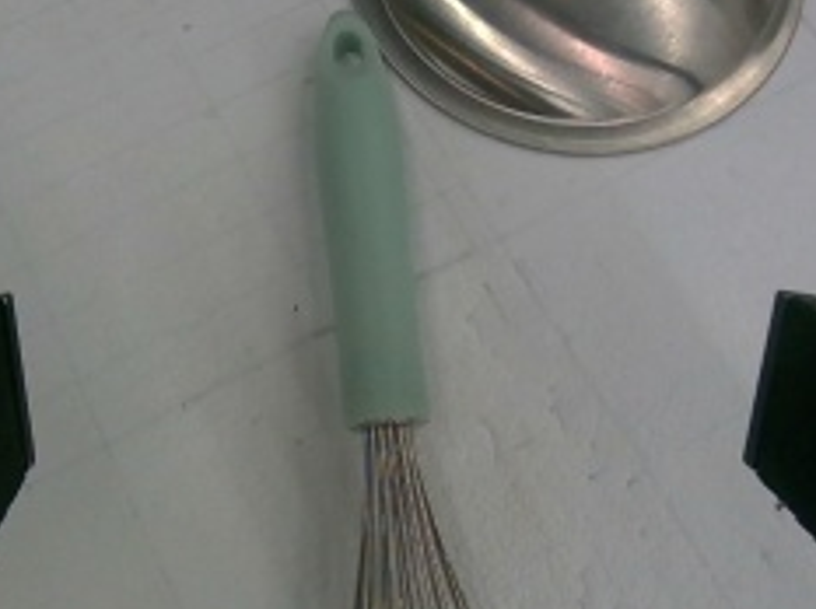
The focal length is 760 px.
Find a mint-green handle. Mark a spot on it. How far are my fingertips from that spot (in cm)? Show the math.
Where the fingertips would meet: at (364, 334), depth ≈ 11.2 cm
Mint-green handle: at (358, 138), depth ≈ 20.9 cm
Forward = object depth − fingertip depth = 20.9 − 11.2 = 9.7 cm
Right of the fingertips ≈ 0.6 cm
Down from the fingertips ≈ -4.8 cm
Distance = √(forward² + right² + down²) = √(9.7² + 0.6² + (-4.8)²) = 10.8 cm
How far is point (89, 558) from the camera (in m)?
0.203
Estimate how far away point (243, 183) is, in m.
0.229
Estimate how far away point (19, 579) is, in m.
0.203
